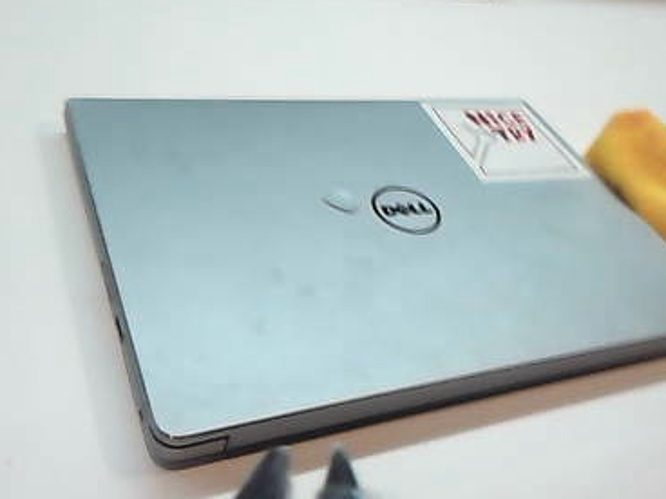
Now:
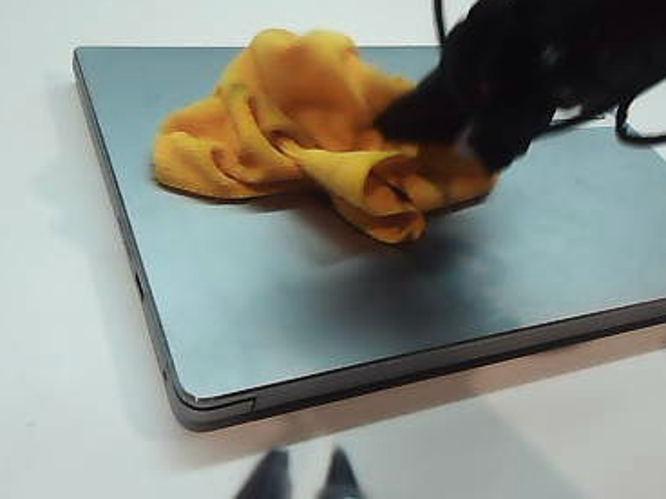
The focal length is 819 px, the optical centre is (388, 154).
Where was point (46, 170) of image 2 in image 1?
[34, 217]
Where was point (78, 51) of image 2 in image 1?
[69, 103]
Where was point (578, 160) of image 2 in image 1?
[549, 209]
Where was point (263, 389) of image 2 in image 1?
[236, 428]
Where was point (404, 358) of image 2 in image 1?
[375, 399]
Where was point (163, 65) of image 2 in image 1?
[151, 116]
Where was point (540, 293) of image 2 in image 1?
[511, 336]
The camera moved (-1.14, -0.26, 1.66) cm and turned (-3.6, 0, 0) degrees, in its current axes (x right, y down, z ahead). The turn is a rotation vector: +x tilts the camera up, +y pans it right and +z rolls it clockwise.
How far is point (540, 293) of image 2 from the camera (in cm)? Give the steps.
In image 1: (511, 336)
Lens distortion: small
Without the rotation = (511, 336) rotated by (3.6, 0, 0) degrees = (510, 283)
Parallax in x = 510 - 540 = -30 px
Pixels from centre = 510 - 388 = 122 px
Depth = (focal length * move right - pixels from centre * move ahead) / parallax = (819 * (-1.14) - 122 * 1.66) / (-30) = (-933.66 - 202.52) / (-30) = -1136.18 / (-30) = 37.9 cm
